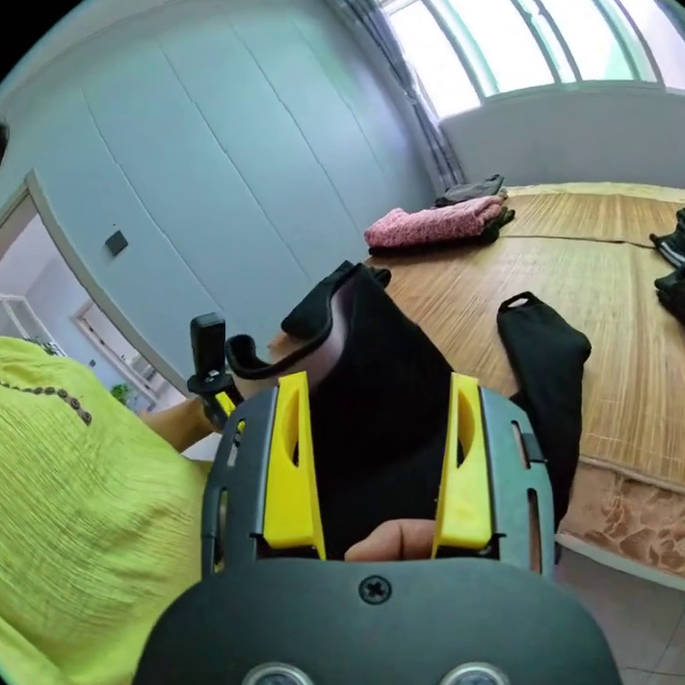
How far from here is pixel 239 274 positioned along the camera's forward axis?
1561 mm

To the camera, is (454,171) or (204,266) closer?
(204,266)

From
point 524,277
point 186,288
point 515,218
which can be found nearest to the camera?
point 524,277

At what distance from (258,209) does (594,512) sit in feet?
6.350

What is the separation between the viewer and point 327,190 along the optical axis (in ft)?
5.971

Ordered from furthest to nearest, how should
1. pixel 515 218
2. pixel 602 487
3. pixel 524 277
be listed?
pixel 515 218, pixel 524 277, pixel 602 487

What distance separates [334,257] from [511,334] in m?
1.628

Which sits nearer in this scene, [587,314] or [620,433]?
[620,433]

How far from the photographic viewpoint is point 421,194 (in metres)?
2.354

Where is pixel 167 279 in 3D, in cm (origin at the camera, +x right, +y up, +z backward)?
(-97.3, 37.2, -133.4)

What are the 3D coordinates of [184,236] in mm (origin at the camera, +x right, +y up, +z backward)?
(-896, 616, -1355)

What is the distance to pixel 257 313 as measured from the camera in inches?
64.93

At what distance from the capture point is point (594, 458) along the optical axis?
22.2cm

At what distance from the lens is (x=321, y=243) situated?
1.849 meters

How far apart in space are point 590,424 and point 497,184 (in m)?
1.366

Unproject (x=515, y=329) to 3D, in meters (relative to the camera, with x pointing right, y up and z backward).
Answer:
(0.335, 0.035, -0.456)

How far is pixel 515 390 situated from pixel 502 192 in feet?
4.247

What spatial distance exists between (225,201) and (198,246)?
311mm

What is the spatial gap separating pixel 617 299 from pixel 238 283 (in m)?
1.706

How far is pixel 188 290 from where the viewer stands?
140.6 cm

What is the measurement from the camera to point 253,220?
1.567 m

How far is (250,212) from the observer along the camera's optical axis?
1.550m

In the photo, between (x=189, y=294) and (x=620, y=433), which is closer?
(x=620, y=433)
